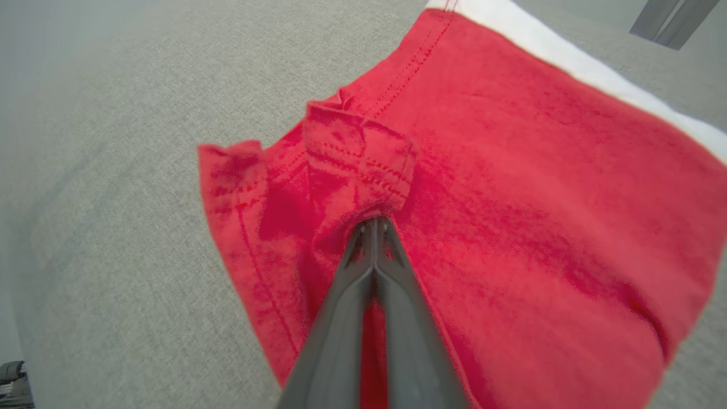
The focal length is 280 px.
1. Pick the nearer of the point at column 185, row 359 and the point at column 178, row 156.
The point at column 185, row 359.
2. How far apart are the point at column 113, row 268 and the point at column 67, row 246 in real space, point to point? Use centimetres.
4.9 centimetres.
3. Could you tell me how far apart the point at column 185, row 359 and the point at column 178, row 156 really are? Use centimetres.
12.2 centimetres.
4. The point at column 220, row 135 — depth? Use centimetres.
18.1 centimetres.
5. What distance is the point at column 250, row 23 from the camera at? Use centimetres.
25.7 centimetres.
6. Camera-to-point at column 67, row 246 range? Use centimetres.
16.5 centimetres.
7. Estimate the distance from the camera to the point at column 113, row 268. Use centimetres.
14.9 centimetres.
